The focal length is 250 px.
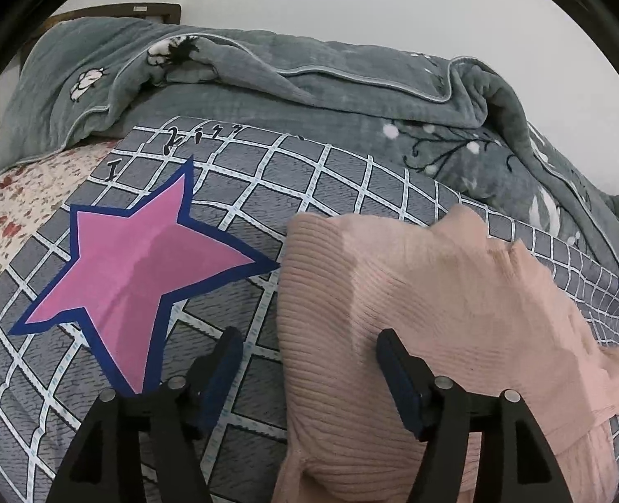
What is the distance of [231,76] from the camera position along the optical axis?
232 millimetres

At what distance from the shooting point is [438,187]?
0.841ft

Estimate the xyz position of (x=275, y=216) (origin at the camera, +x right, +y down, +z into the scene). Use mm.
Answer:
(-23, -24, 174)

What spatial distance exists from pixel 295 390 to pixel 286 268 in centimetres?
5.8

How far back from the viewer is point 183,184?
0.17 meters

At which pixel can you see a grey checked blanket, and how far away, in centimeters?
(305, 179), 19.7 centimeters

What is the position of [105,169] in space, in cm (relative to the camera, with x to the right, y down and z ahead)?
(-19.5, -8.2, 17.5)

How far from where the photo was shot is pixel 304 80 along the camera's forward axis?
0.791 ft

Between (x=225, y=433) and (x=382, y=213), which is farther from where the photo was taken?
(x=382, y=213)

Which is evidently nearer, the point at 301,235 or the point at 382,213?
the point at 301,235

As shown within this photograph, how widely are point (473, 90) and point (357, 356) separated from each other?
34.9 centimetres

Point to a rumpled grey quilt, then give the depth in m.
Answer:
(272, 89), 0.241 m

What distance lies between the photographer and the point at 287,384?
3.59 inches

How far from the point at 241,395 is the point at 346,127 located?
0.27m

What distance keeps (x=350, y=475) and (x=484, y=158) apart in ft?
1.12

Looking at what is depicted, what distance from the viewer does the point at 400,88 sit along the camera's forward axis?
0.814 feet

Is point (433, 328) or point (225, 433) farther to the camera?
point (433, 328)

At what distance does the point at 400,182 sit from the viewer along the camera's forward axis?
233 mm

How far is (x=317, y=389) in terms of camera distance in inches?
3.49

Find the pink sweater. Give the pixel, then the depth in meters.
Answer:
[437,311], 0.140 meters
